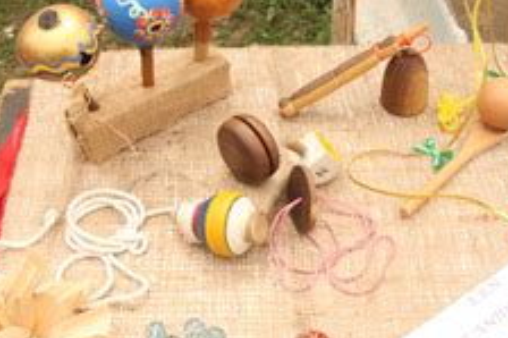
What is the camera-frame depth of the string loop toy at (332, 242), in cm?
133.8
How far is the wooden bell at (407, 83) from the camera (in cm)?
156.2
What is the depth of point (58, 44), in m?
1.291
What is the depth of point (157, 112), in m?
1.529
